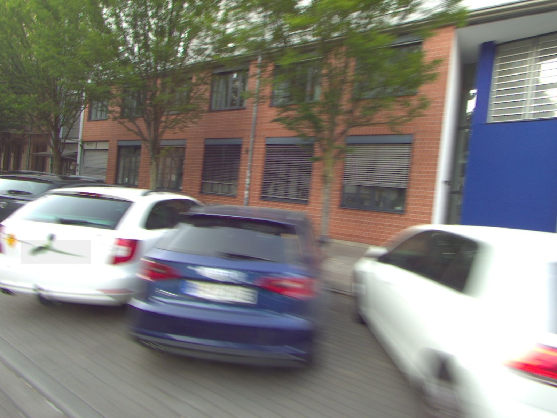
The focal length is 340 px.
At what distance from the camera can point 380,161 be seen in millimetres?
11674

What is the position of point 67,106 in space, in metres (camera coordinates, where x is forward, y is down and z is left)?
(16.45, -4.59, 9.80)

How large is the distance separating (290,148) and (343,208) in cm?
505

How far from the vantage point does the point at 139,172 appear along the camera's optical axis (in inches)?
882

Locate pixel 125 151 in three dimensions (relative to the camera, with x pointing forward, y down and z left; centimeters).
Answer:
(2107, -330, 916)

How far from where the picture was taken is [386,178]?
37.8ft

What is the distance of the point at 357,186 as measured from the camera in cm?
1215

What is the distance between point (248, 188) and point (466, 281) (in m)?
12.8

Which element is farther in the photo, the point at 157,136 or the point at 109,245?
the point at 157,136

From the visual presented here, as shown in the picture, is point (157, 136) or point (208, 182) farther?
point (208, 182)

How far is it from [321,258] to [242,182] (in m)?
11.5

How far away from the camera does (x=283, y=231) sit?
312 cm

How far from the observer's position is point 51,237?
3.60 meters

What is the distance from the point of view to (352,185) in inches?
480

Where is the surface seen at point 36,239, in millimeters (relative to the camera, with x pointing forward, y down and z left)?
(3605, 307, 2487)

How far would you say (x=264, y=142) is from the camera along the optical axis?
14480mm

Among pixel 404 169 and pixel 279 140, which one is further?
pixel 279 140

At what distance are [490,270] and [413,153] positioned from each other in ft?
31.9

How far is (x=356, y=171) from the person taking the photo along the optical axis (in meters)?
12.2

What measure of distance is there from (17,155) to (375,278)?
33.4m

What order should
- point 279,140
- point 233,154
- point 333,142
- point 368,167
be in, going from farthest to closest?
point 233,154, point 279,140, point 368,167, point 333,142

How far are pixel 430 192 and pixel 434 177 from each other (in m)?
0.47

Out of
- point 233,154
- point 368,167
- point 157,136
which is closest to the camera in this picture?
point 368,167
